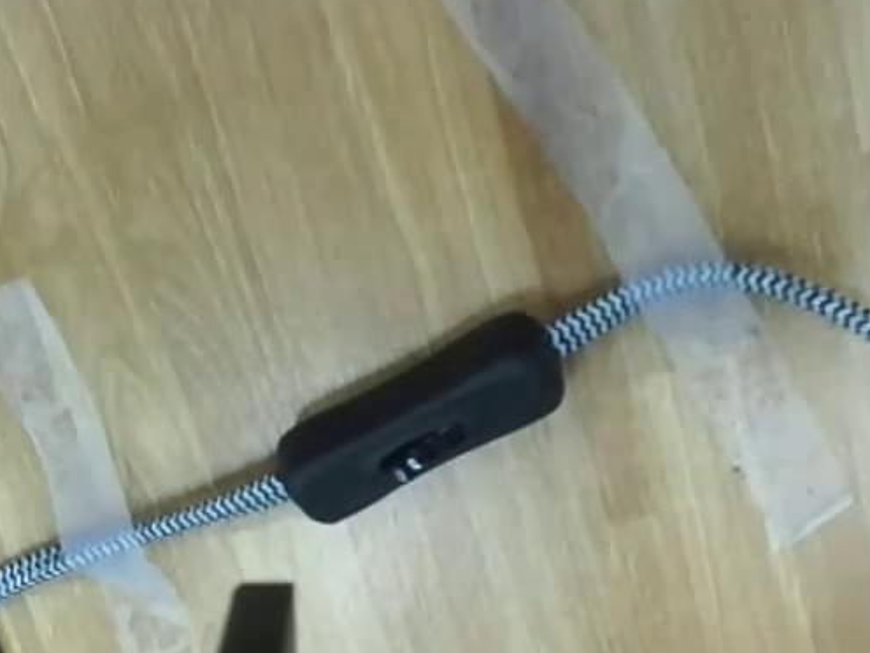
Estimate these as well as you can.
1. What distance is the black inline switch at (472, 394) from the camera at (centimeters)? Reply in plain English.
In this image, the depth of the black inline switch at (472, 394) is roughly 23.6 centimeters.
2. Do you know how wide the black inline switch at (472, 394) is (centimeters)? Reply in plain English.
The black inline switch at (472, 394) has a width of 1.9 centimeters.
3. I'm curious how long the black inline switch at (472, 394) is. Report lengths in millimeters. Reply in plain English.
The physical length of the black inline switch at (472, 394) comes to roughly 57 millimeters.
